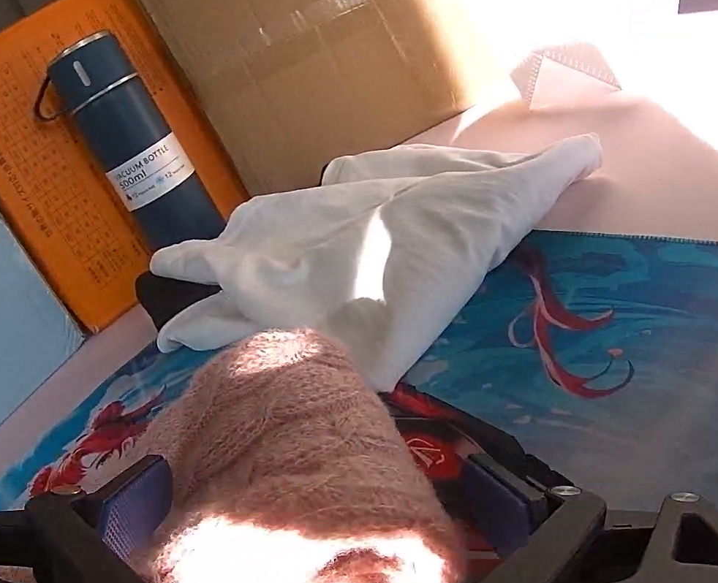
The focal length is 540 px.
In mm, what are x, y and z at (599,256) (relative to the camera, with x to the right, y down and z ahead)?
(106, -17, 225)

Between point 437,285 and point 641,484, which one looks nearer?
point 641,484

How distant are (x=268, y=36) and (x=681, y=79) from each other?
1.153 ft

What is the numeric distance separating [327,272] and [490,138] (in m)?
0.23

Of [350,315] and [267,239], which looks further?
[267,239]

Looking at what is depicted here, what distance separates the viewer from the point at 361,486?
109mm

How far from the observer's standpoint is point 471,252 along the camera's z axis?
23.5 centimetres

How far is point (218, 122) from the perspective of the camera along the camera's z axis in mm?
453

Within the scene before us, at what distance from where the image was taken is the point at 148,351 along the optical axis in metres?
0.35

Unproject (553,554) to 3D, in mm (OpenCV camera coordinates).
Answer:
(30, 38, 71)

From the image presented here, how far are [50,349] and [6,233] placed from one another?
4.28 inches

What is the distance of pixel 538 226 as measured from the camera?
0.27 m

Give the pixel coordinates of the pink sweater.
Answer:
(286, 424)

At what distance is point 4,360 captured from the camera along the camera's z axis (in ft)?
1.26

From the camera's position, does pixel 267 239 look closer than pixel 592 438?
No

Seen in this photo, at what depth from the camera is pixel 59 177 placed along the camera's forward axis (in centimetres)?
41.0

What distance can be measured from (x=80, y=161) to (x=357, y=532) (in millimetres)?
427

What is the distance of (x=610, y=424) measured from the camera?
0.15m
